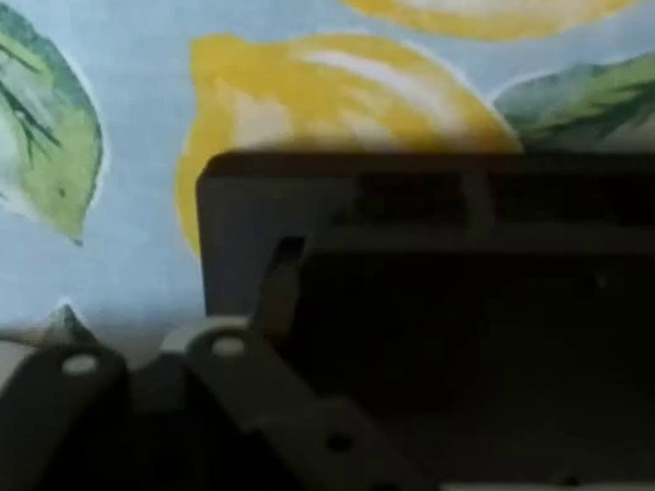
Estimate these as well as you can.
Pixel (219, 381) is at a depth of 11.6 centimetres.
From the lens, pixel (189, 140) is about 18.0 centimetres away.
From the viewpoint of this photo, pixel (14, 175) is 18.6 centimetres away.
